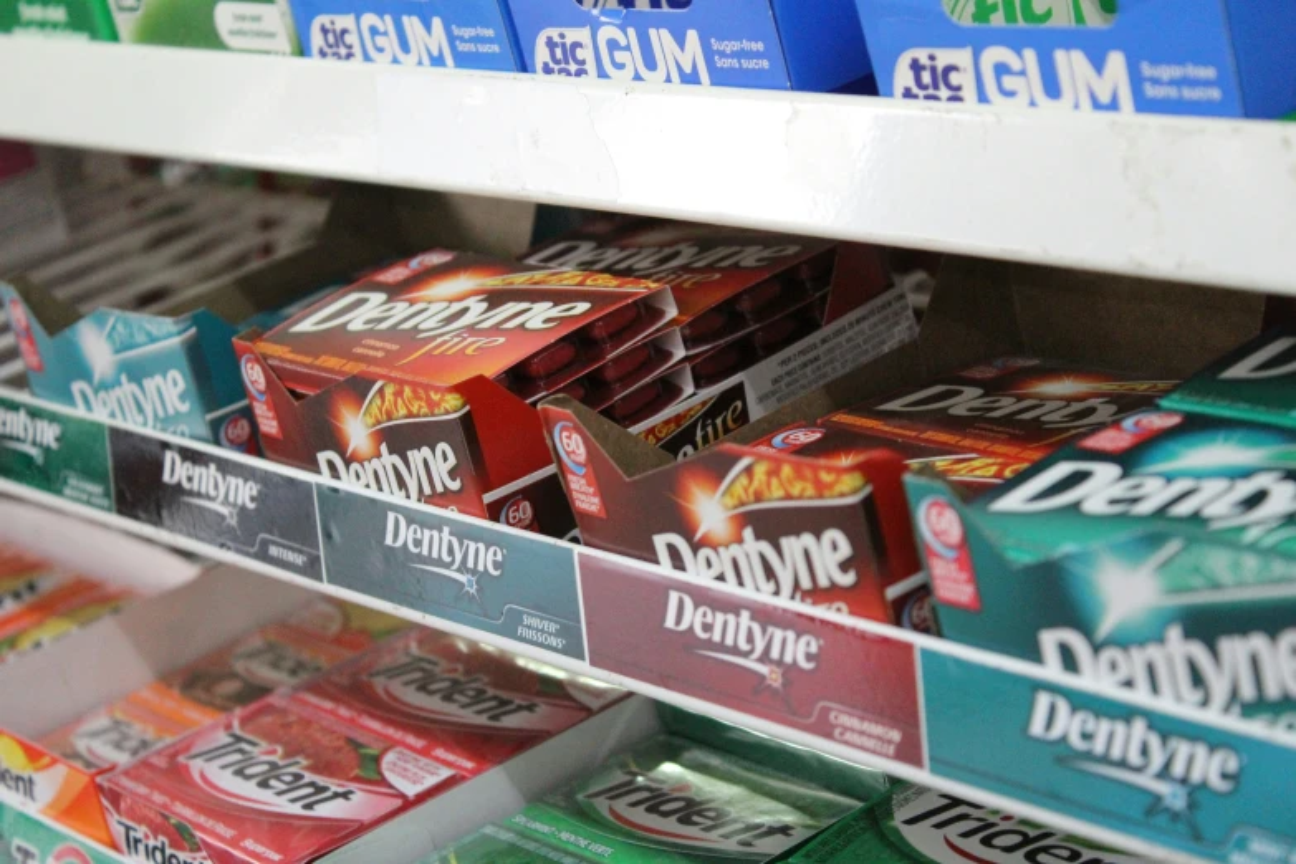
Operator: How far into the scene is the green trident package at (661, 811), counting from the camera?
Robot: About 48.0 cm.
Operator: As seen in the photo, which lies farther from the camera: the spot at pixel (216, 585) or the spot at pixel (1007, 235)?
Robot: The spot at pixel (216, 585).
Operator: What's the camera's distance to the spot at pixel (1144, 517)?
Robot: About 34.5 cm.
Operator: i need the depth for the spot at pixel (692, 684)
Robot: About 38.9 cm.
